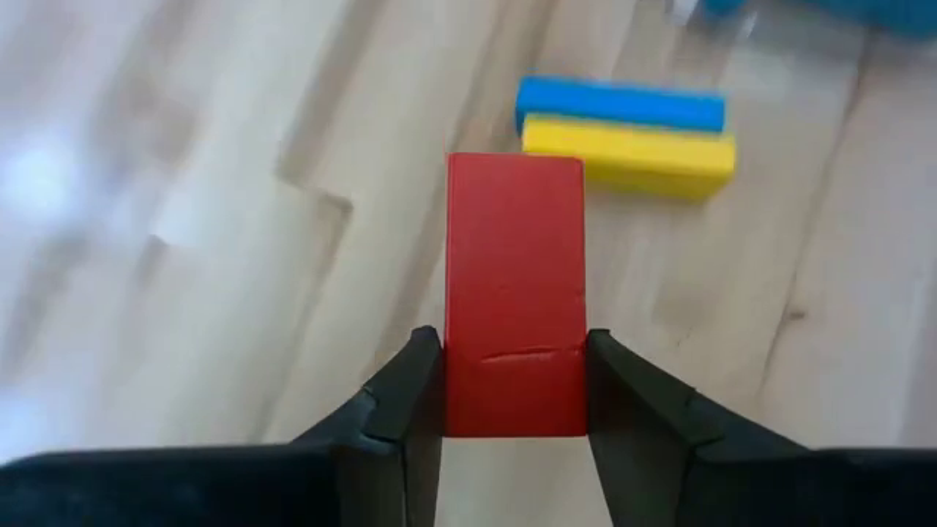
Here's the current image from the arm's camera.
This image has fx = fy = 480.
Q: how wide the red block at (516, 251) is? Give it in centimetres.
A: 2.8 centimetres
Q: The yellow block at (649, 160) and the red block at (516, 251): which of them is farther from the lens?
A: the yellow block
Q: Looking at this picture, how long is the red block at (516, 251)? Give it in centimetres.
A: 5.8 centimetres
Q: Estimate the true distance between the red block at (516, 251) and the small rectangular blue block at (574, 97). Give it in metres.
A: 0.102 metres
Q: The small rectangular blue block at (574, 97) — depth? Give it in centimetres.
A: 17.6 centimetres
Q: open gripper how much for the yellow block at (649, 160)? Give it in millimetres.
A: 26 millimetres
